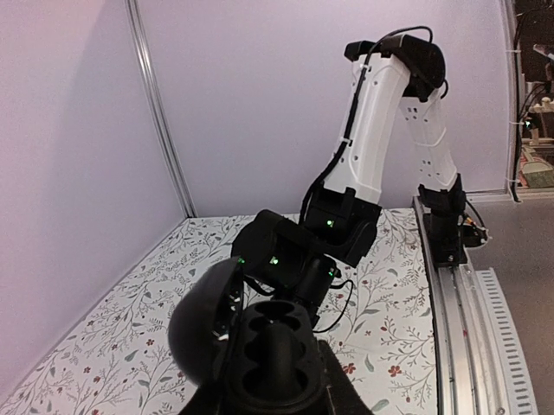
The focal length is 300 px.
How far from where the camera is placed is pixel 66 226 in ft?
1.879

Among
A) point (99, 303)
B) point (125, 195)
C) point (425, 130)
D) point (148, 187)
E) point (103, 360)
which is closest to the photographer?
point (425, 130)

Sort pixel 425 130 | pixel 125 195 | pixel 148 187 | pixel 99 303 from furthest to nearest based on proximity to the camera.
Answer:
pixel 148 187 → pixel 125 195 → pixel 99 303 → pixel 425 130

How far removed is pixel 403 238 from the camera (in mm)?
604

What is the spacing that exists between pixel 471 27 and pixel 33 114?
1.042 metres

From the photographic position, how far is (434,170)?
1.438 ft

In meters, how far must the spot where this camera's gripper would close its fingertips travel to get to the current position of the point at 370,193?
0.255

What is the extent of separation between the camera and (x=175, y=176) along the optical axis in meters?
0.961

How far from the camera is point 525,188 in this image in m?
0.635

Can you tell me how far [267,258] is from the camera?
26.2 cm

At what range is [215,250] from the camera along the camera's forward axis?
73.8 centimetres

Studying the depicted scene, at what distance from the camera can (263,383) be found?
6.1 cm

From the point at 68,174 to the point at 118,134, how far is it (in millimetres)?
204

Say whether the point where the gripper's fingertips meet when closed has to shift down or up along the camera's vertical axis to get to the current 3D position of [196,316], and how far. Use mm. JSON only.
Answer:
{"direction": "up", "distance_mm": 20}

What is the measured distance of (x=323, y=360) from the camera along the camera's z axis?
0.240ft

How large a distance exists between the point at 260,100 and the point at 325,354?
78.0 cm

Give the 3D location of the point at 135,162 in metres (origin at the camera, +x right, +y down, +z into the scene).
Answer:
(-0.408, -0.122, 0.799)

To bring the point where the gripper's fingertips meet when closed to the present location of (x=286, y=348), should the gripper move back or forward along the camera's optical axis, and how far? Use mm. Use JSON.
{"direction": "back", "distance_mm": 22}

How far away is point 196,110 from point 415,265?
0.734m

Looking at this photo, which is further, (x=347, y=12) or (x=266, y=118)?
(x=266, y=118)

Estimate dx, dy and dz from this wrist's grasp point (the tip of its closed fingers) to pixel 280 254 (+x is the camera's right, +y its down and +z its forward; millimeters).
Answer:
(6, -4, 178)

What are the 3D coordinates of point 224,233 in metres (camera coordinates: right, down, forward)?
(-0.137, 0.084, 0.806)

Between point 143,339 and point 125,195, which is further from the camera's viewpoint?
point 125,195

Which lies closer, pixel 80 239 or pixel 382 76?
pixel 382 76

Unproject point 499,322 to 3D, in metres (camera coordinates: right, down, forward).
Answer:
(0.342, 0.180, 0.334)

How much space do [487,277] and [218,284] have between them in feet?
1.733

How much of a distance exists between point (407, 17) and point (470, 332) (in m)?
0.677
